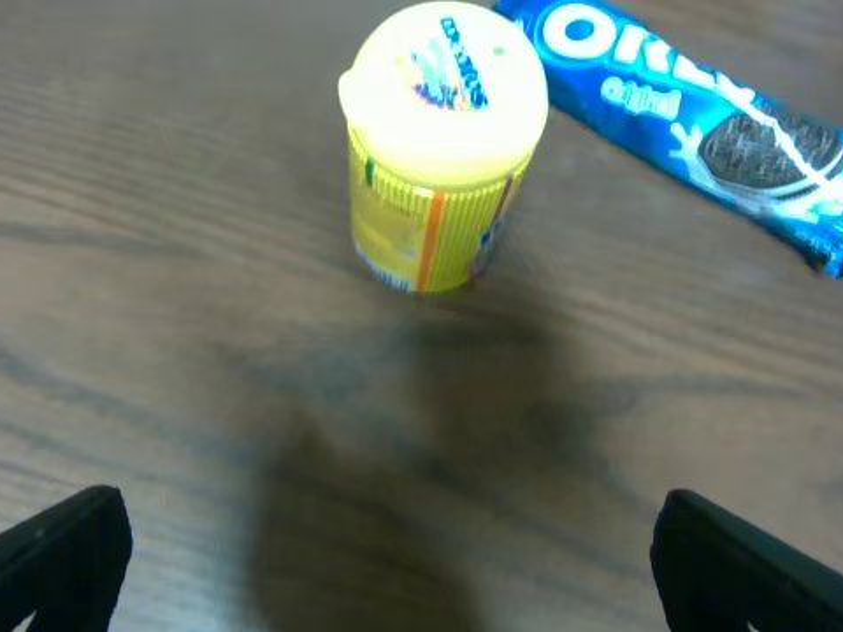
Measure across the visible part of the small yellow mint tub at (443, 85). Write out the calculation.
Physical span ≈ 5.2 cm
Opposite edges: (350, 155), (537, 137)
Apparent span = √((537 − 350)² + (155 − 137)²) = 188 px
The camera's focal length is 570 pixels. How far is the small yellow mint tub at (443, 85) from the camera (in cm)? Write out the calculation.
Depth = focal length × physical span / apparent span = 570 × 5.2 / 188 = 15.8 cm
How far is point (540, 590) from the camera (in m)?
0.186
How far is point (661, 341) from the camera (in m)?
0.222
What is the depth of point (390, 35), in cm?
15.3
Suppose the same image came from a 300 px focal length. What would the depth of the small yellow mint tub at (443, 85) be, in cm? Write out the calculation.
Depth = focal length × physical span / apparent span = 300 × 5.2 / 188 = 8.3 cm
